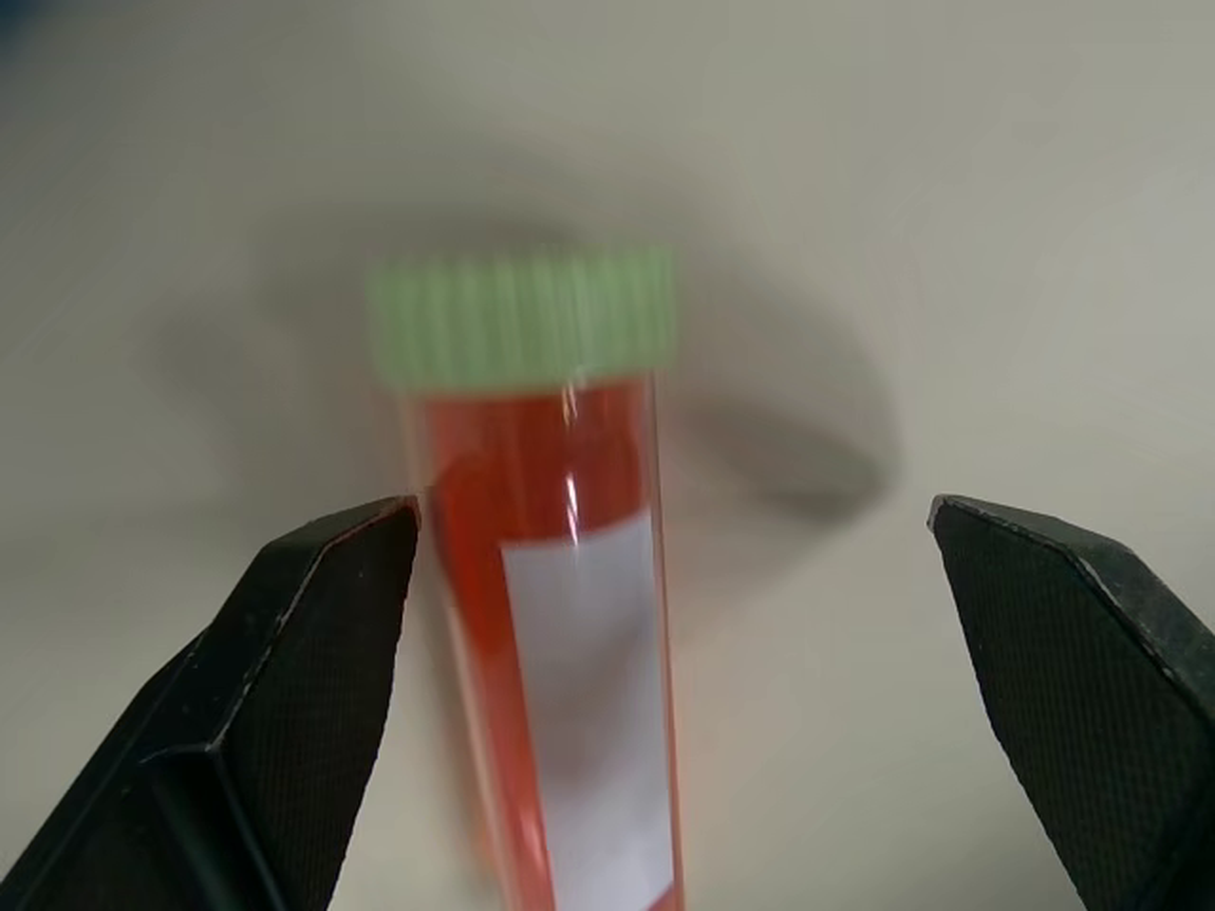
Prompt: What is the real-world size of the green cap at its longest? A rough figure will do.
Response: I'd guess 0.04 m.

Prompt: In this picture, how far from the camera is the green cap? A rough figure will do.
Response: The depth is 0.08 m.

